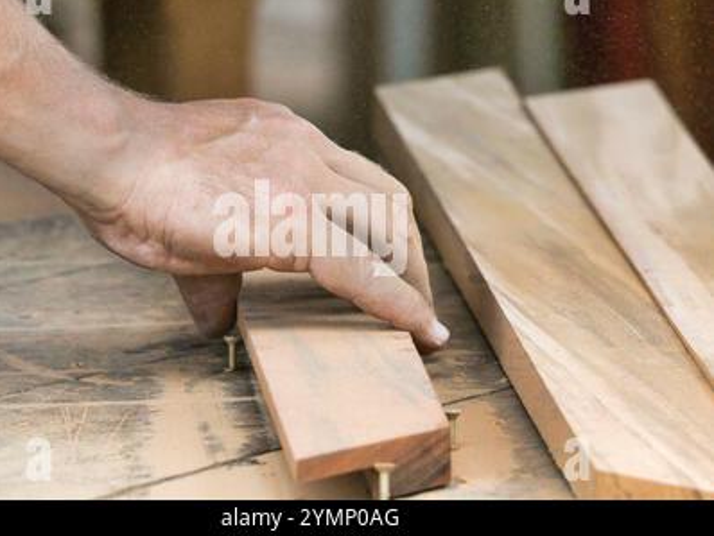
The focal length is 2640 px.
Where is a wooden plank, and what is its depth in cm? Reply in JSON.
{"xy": [341, 386], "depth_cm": 128.2}
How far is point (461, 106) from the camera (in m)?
1.700
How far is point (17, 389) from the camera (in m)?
1.366
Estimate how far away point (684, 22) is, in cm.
174.5
